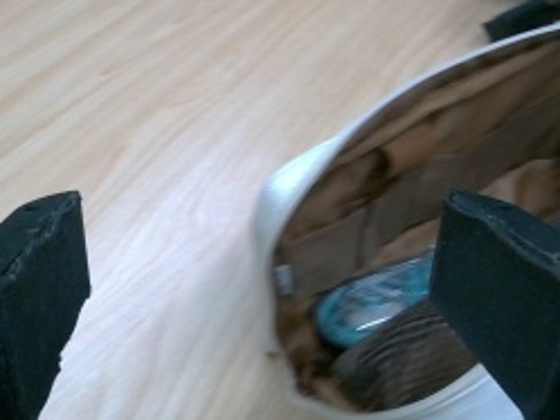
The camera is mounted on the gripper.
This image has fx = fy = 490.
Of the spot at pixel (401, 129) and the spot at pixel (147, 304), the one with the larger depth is the spot at pixel (147, 304).
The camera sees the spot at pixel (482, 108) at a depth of 227 mm.
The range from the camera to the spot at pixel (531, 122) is 266 mm.
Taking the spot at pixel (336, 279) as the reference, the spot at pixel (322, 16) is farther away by 157 mm.
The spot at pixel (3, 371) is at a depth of 68 mm.
